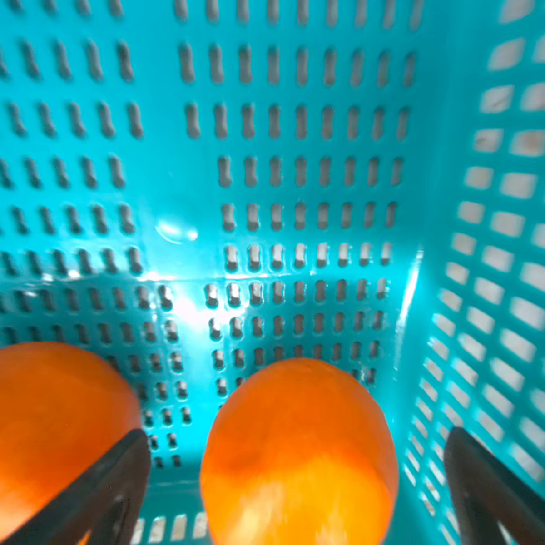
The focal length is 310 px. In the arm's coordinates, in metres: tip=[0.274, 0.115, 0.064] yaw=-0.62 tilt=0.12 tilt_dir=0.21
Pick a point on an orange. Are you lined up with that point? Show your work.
Orange: at (299, 468)
Going straight down, the gripper lands at: (298, 430)
Error right in the image ~ 0.000 m
Error up in the image ~ -0.007 m
Image right, in the arm's axes = (cos(yaw), sin(yaw)) = (cos(-0.62), sin(-0.62)) = (0.814, -0.581)
Image up, in the arm's axes = (-sin(yaw), cos(yaw)) = (0.581, 0.814)
Move = error right * image right + error up * image up = 0.000 * (0.814, -0.581) + (-0.007) * (0.581, 0.814) = (-0.004, -0.006) m
Goal = tip + move = (0.274, 0.115) + (-0.004, -0.006) = (0.270, 0.109) m
Distance to move = sqrt((-0.004)**2 + (-0.006)**2) = 0.007 m
Lined up (within 0.02 m)? 0.007 < 0.02, so yes
